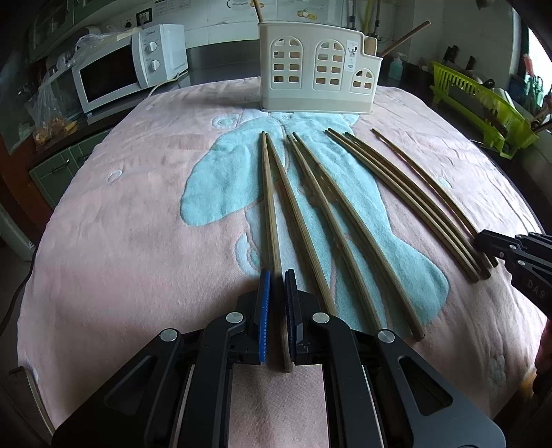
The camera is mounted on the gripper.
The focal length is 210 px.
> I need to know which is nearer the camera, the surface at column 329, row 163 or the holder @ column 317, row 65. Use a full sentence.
Of the surface at column 329, row 163 and the holder @ column 317, row 65, the shallower in depth is the surface at column 329, row 163.
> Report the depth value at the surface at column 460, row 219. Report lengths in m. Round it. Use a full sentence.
From where the picture was taken, the surface at column 460, row 219 is about 0.16 meters away.
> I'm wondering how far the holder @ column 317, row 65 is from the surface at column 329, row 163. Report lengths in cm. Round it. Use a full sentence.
The surface at column 329, row 163 and the holder @ column 317, row 65 are 17 centimeters apart.
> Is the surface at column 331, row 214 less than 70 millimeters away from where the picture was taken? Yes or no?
no
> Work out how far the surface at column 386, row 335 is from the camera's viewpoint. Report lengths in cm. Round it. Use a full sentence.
The surface at column 386, row 335 is at a depth of 6 centimeters.
